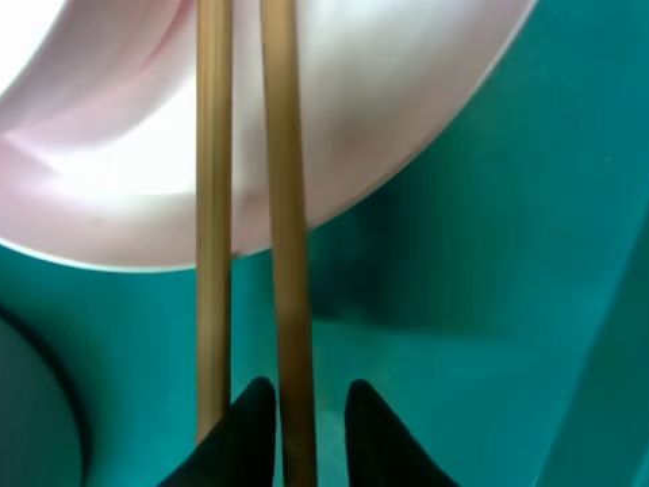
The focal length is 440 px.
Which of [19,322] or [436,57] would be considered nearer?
[436,57]

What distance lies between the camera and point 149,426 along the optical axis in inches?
5.21

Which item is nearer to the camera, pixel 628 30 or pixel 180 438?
pixel 628 30

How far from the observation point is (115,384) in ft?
0.43

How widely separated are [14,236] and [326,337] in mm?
81

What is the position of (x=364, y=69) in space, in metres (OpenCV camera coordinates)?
(0.009, -0.040, 0.101)

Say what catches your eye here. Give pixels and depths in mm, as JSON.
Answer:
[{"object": "round pale pink plate", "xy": [394, 122], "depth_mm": 99}, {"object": "teal plastic tray", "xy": [488, 311], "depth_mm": 112}]

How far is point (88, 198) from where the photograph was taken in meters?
0.11

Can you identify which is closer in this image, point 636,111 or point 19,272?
point 636,111

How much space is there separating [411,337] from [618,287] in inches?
1.97

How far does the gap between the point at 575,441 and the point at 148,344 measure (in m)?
0.12

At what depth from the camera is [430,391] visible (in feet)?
0.39

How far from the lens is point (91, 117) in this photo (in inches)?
4.20

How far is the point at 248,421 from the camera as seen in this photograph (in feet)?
0.24

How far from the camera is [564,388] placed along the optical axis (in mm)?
113

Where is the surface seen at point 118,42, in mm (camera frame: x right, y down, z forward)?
(-42, -41, 87)

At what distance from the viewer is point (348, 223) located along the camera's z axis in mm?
112

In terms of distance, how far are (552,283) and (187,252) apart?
0.09 metres
